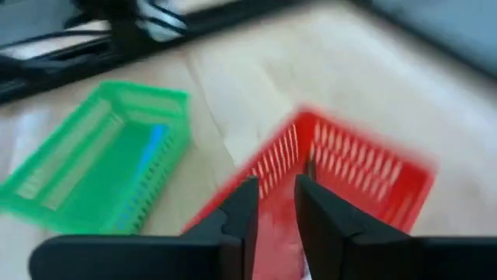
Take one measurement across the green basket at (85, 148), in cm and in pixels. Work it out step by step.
True size ≈ 15.4 cm
Opposite edges: (49, 227), (184, 91)
Size in pixels = √((184 - 49)² + (227 - 91)²) = 192 px
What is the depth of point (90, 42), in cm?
37.5
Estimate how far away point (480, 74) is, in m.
0.302
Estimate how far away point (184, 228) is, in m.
0.220
